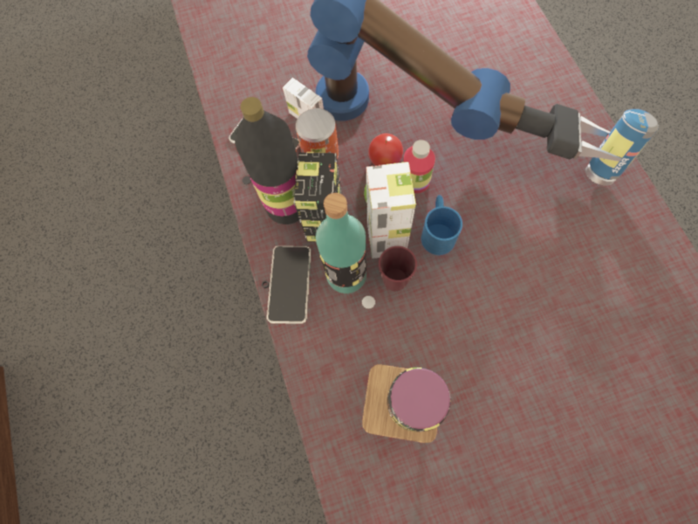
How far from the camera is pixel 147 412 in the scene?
5.267ft

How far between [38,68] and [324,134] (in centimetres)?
186.5

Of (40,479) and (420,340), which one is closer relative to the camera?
(420,340)

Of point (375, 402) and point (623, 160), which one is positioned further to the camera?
point (623, 160)

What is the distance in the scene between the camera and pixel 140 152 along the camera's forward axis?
1.940 meters

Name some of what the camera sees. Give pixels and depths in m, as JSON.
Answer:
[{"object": "box", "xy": [389, 206], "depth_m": 0.725}, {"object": "bottle", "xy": [342, 246], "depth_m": 0.714}, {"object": "mug", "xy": [441, 228], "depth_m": 0.940}]

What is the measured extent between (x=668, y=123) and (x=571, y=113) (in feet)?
4.272

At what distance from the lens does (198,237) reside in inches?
71.07

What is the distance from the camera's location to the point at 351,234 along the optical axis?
0.706 meters

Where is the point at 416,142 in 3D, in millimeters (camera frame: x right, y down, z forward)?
(120, -212, 870)

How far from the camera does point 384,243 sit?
861mm

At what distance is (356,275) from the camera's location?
0.827 meters

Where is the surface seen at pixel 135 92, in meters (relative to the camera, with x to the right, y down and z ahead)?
(-0.891, -0.708, 2.038)

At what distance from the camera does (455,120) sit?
2.917ft

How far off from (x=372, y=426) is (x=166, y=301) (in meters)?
1.206

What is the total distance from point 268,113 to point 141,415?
1272 mm

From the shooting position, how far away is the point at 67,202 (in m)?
1.880
